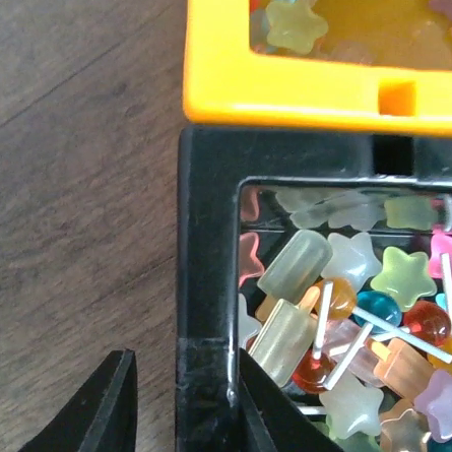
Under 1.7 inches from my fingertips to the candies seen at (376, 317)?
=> no
